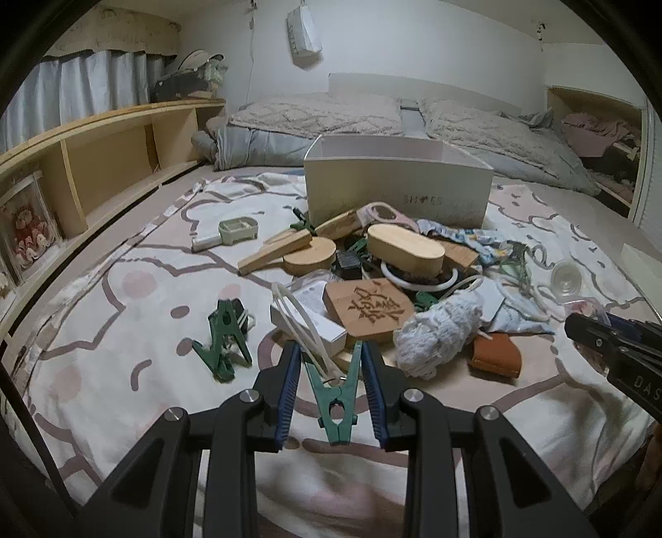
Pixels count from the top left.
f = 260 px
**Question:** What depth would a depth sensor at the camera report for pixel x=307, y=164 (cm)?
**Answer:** 34.2 cm

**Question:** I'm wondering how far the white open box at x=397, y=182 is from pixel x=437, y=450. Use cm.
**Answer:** 36.2 cm

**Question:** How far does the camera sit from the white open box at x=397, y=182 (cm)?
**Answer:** 34.8 cm

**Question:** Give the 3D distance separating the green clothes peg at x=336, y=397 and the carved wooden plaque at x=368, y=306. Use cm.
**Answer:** 11.4 cm

